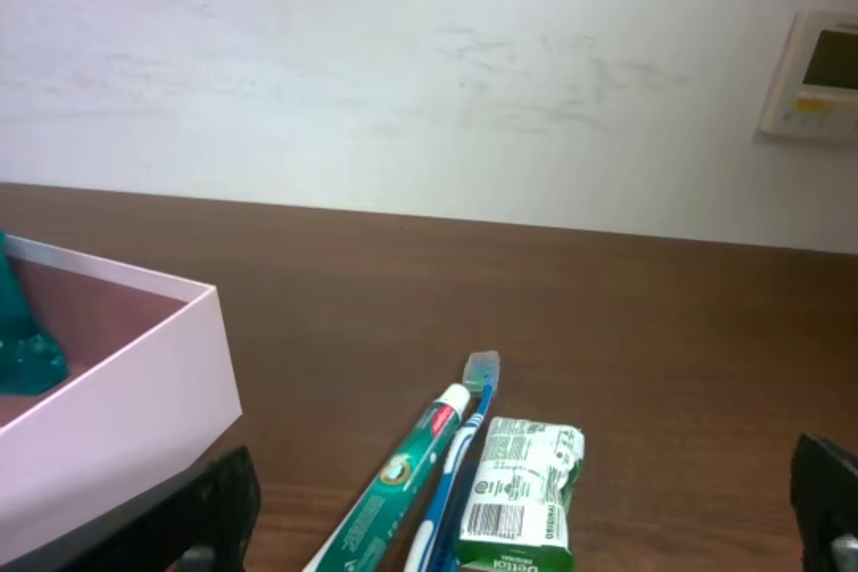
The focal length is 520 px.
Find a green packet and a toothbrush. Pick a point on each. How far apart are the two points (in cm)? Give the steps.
Green packet: at (514, 529), depth ≈ 23.5 cm
Toothbrush: at (482, 367), depth ≈ 36.4 cm
Offset across the image ≈ 5.7 cm
Depth offset = 36.4 − 23.5 = 12.9 cm
Distance = √(offset across the image² + depth offset²) = √(5.7² + 12.9²) = 14.1 cm
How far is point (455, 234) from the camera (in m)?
0.59
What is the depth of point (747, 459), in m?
0.34
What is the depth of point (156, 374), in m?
0.23
